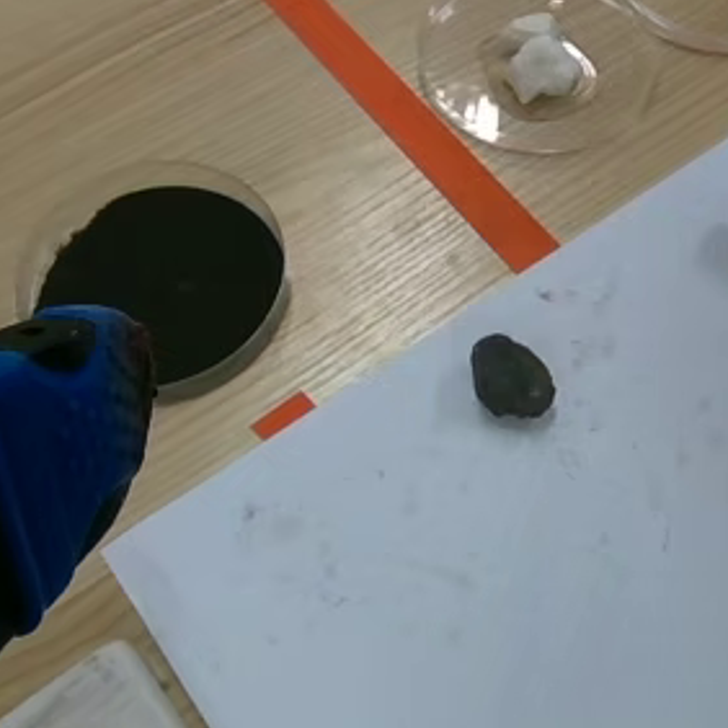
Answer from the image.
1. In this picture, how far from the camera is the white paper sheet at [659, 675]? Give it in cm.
Roughly 28.8 cm.
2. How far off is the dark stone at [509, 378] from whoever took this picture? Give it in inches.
12.4 in.
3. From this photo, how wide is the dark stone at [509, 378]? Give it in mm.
Looks like 24 mm.
